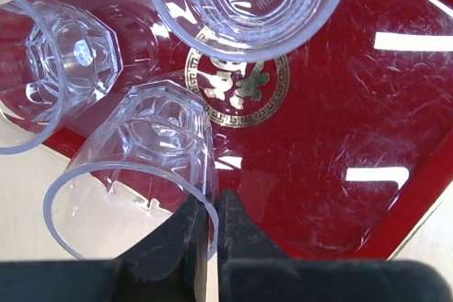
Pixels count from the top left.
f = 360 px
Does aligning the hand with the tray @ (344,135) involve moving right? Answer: Yes.
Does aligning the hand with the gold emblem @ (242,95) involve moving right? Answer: Yes.
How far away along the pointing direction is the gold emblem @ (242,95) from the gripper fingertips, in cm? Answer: Around 6.4 cm.
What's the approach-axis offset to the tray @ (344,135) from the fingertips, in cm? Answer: Around 4.7 cm.
